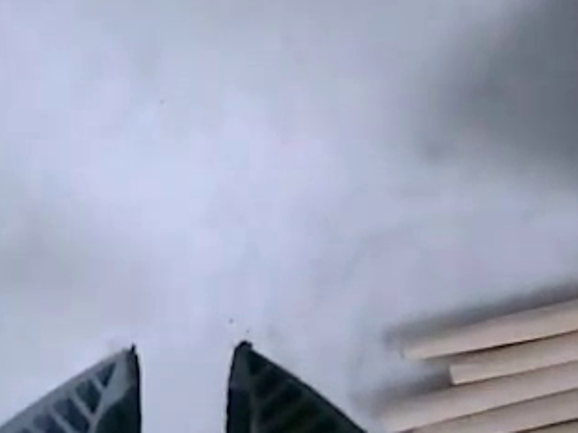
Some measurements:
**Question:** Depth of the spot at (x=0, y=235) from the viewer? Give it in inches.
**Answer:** 6.0 in.

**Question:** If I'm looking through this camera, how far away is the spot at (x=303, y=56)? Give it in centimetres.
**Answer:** 15.0 cm.

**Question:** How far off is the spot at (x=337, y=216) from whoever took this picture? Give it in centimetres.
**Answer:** 15.6 cm.

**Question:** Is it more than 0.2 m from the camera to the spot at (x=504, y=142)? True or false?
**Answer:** False.

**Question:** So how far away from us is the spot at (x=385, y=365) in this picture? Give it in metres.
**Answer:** 0.163 m.

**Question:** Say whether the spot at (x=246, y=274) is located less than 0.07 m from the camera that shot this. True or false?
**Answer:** False.

